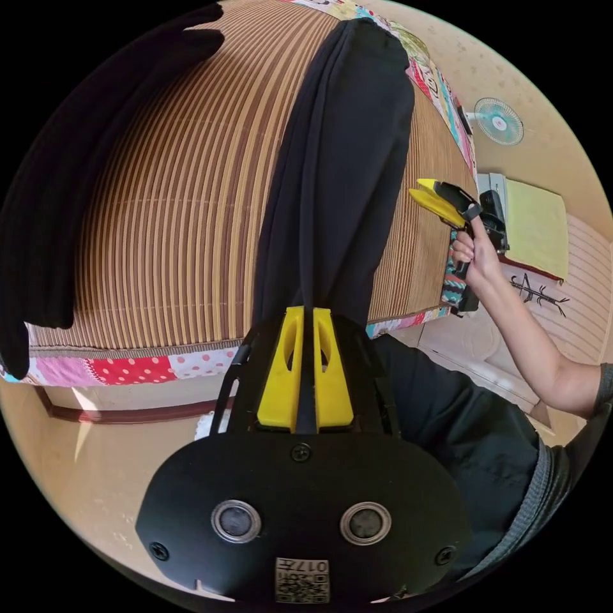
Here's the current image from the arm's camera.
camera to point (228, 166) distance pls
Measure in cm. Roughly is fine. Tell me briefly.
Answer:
Relative to the camera, point (228, 166) sits at a depth of 14 centimetres.
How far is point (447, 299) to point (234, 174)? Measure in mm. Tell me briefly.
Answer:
The straight-line distance between point (447, 299) and point (234, 174) is 774 millimetres.
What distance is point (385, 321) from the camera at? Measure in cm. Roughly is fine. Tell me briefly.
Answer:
Point (385, 321) appears at a camera distance of 39 centimetres.
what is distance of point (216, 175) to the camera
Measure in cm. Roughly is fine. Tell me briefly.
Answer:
The z-distance from the camera to point (216, 175) is 13 centimetres.
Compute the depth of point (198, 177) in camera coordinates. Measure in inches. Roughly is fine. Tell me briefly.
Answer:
The range from the camera to point (198, 177) is 5 inches.
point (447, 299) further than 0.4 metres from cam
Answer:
Yep
